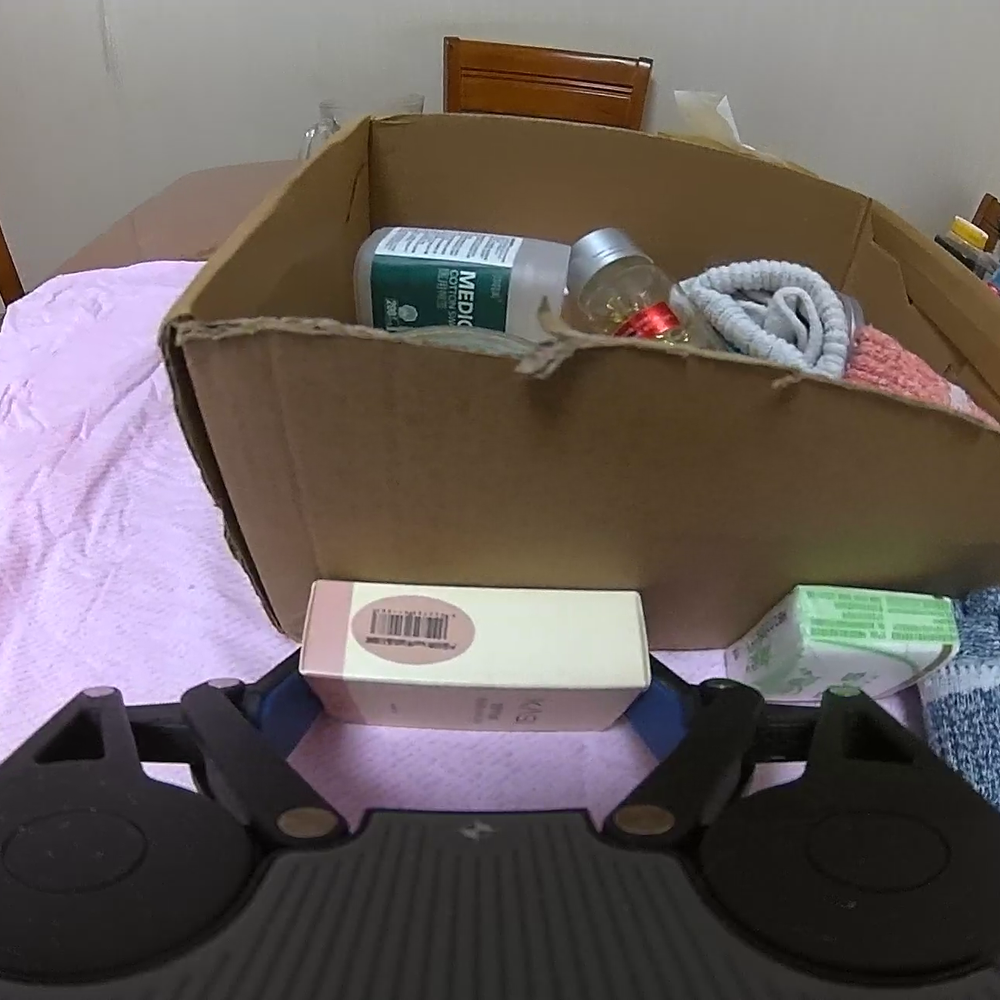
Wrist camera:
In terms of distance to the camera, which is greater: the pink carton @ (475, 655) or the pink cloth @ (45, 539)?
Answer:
the pink cloth
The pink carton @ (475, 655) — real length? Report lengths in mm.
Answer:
77 millimeters
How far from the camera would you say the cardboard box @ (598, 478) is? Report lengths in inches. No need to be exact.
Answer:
4 inches
